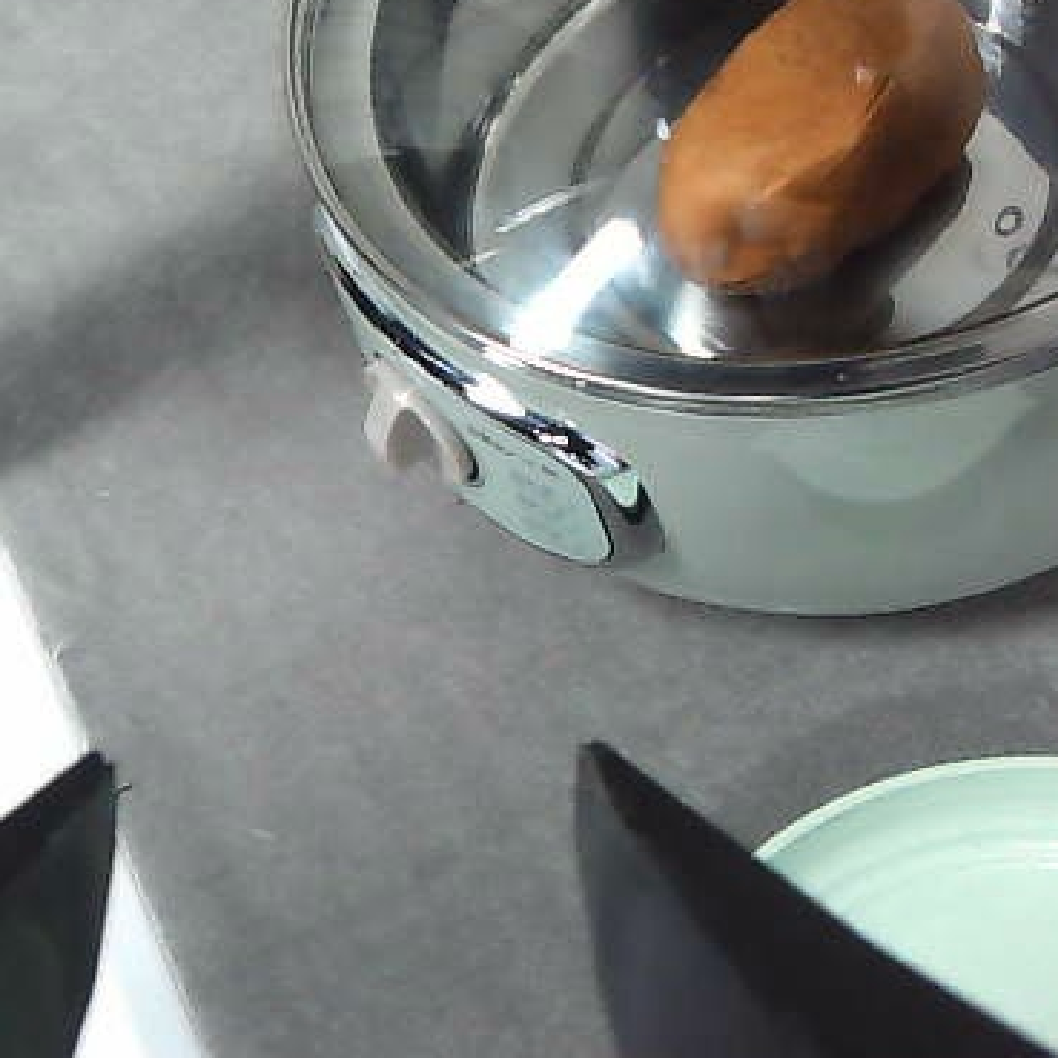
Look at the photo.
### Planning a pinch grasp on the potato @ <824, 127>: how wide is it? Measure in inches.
approximately 2.5 inches

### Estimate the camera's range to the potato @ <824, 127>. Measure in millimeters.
approximately 305 millimeters

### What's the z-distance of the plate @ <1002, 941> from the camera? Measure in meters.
approximately 0.310 meters

